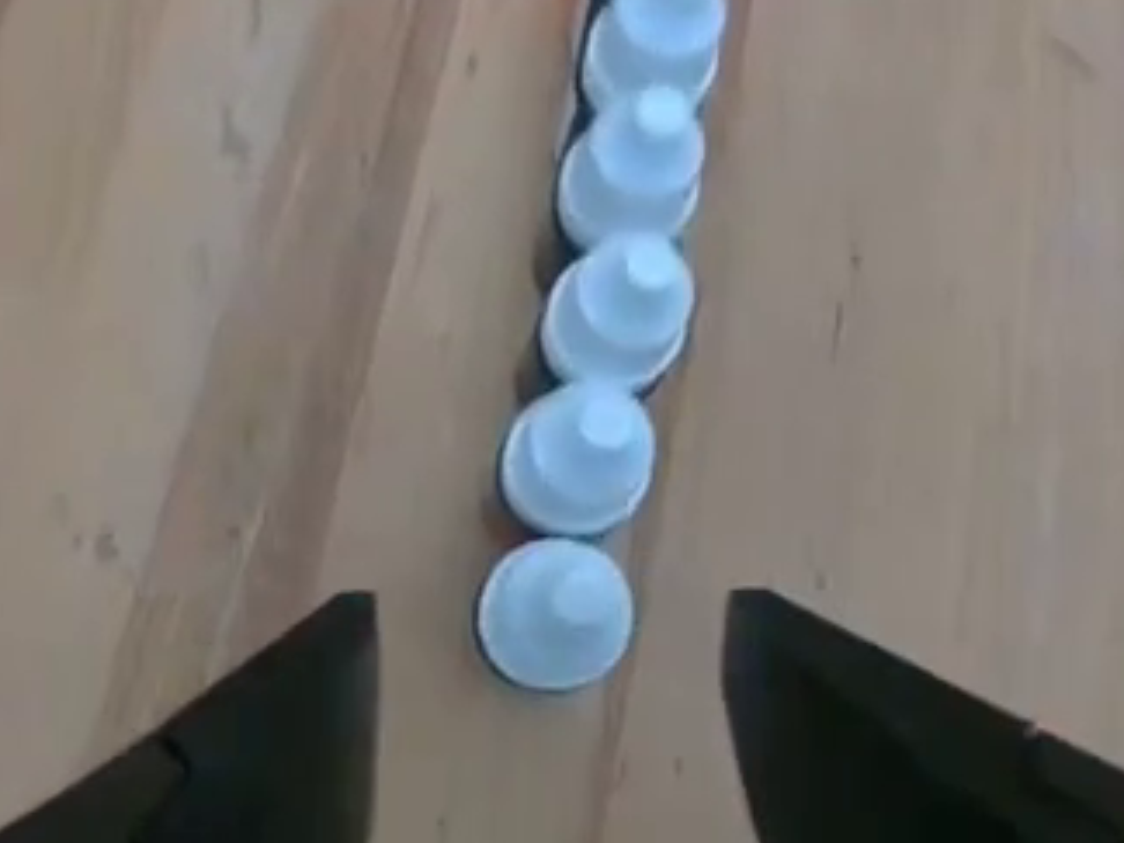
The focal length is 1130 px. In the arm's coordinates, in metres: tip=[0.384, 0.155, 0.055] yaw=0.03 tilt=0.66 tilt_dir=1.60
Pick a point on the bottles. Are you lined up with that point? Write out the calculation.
Bottles: pixel (612, 265)
Going straight down, the gripper lands at: (535, 652)
Gap right in the picture ~ 0.009 m
Gap up in the picture ~ 0.044 m
Picture right, in the arm's axes = (cos(yaw), sin(yaw)) = (cos(0.03), sin(0.03)) = (1.000, 0.030)
Picture up, in the arm's axes = (-sin(yaw), cos(yaw)) = (-0.030, 1.000)
Move = gap right * picture right + gap up * picture up = 0.009 * (1.000, 0.030) + 0.044 * (-0.030, 1.000) = (0.008, 0.044) m
Target = tip + move = (0.384, 0.155) + (0.008, 0.044) = (0.392, 0.199) m
Distance to move = sqrt(0.008**2 + 0.044**2) = 0.045 m
Lined up (within 0.02 m)? 0.045 >= 0.02, so no
